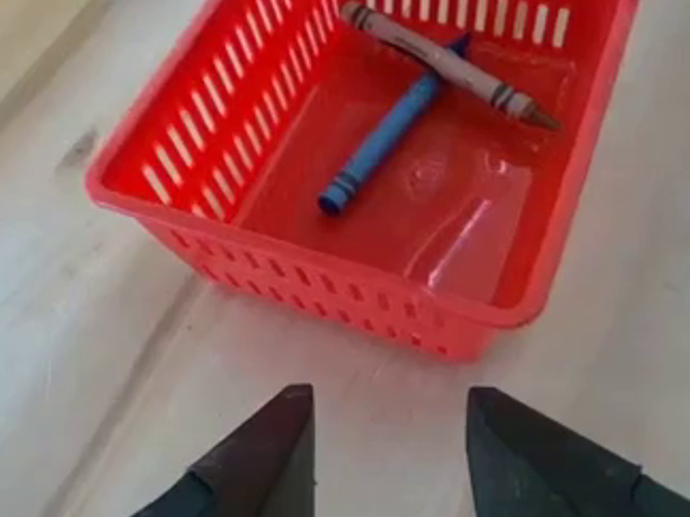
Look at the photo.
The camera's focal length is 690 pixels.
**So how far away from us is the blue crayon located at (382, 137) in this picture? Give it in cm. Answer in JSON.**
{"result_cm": 22.8}

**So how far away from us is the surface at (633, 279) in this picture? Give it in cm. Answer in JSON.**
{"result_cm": 20.4}

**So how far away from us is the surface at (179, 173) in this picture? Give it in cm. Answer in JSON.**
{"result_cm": 19.6}

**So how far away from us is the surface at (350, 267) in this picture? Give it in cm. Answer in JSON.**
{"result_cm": 15.0}

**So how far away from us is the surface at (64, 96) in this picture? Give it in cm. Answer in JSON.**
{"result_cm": 26.8}

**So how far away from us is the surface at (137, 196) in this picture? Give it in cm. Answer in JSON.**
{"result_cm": 18.1}

